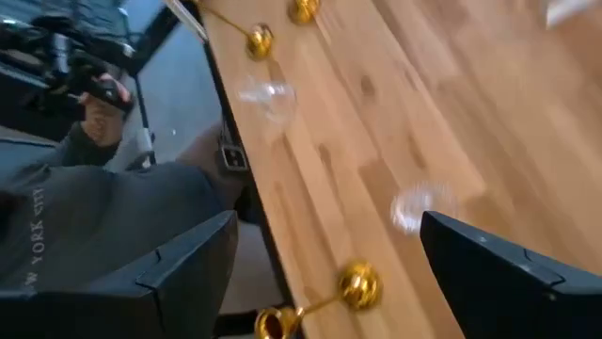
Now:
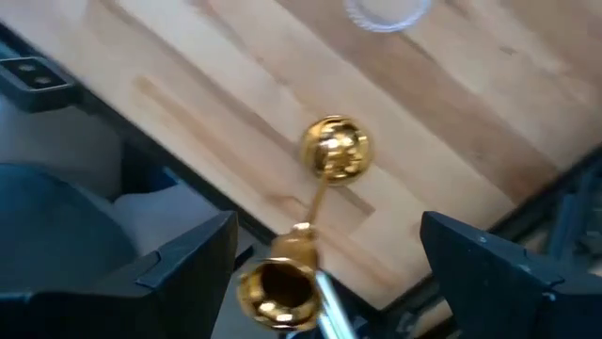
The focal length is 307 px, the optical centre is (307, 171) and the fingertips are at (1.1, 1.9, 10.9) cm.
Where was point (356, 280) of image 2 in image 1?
out of view
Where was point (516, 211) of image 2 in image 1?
out of view
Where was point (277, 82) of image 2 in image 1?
[346, 227]
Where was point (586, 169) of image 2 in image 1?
out of view
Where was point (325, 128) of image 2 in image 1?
[357, 268]
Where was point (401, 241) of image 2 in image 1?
out of view
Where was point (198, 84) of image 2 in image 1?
[305, 204]
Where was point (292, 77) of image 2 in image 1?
[355, 229]
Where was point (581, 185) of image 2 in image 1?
out of view
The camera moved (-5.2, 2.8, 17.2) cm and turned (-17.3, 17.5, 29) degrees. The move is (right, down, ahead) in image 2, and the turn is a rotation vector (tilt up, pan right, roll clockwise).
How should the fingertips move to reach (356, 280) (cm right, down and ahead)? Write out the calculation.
Match in image 1: out of view, so can't triangulate
Estimated depth ≈ 35.3 cm
Right of the camera = (x - centre x) · depth / focal length = (356 - 307) · 35.3 / 307 = 5.6 cm
Down from the camera = (y - centre y) · depth / focal length = (280 - 171) · 35.3 / 307 = 12.5 cm
From the fingertips = (right, down, depth) - fingertips = (5.6, 12.5, 35.3) - (1.1, 1.9, 10.9) = (4.5, 10.6, 24.4) cm
If I closed now, would that point be between the fingertips? no
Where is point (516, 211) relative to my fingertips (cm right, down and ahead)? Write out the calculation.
Match in image 1: out of view, so can't triangulate
Estimated depth ≈ 28.0 cm
Right of the camera ≈ 19.3 cm
Down from the camera ≈ 3.7 cm
From the fingertips = (right, down, depth) - fingertips = (19.3, 3.7, 28.0) - (1.1, 1.9, 10.9) = (18.2, 1.8, 17.1) cm
If I closed now, would that point be between the fingertips? no
